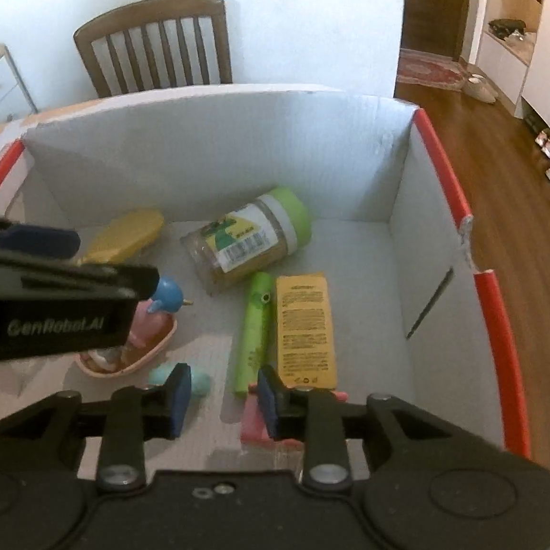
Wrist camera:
Before I go further, how long is the jar, in cm?
Answer:
8.2 cm
the jar how wide
[cm]
Answer:
4.2 cm
How distant is the green tube at (252, 352) from the jar at (270, 228), in cm?
Answer:
7.8 cm
Camera-to-green tube range, in cm?
Answer:
20.9 cm
Camera distance of the jar, in cm?
Answer:
22.0 cm
